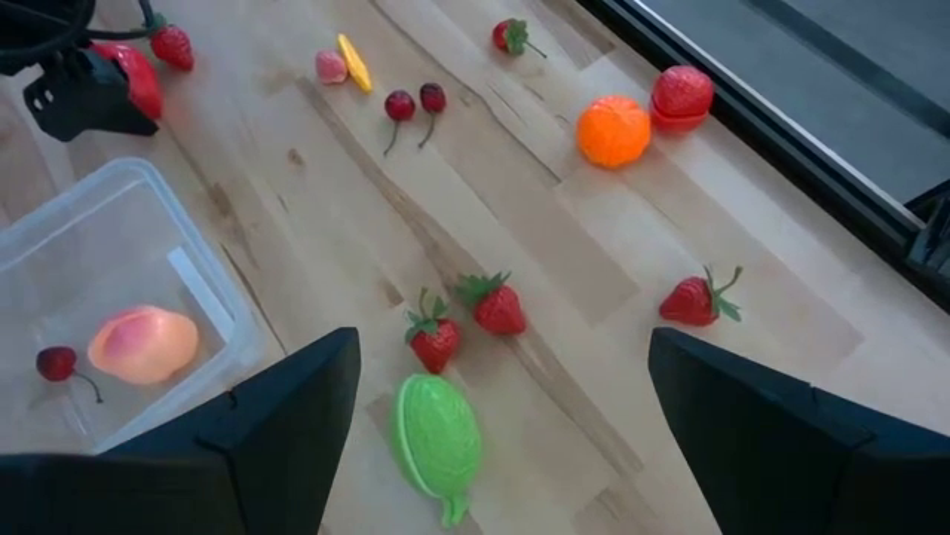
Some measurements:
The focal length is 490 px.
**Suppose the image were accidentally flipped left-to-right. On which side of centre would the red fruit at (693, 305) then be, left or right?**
left

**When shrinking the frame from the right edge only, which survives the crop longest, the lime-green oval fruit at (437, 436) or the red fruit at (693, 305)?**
the lime-green oval fruit

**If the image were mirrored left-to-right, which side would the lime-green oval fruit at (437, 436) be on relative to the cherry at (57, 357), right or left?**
left

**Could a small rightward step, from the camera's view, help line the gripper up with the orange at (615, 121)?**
yes

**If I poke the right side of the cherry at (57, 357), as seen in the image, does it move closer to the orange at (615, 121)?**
no

